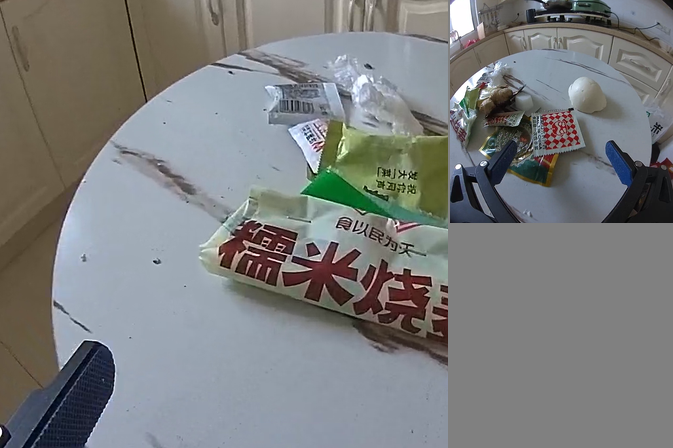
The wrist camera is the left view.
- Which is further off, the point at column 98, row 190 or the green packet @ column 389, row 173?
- The point at column 98, row 190, I'd say.
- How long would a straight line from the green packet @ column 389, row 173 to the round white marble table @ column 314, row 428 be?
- approx 13.6 cm
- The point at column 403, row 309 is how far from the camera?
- Its depth is about 17.1 cm.
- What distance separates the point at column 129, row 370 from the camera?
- That's 18.4 cm.
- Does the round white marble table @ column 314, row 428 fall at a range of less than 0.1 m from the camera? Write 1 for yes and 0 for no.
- 0
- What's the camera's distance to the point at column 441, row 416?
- 14.5 cm.
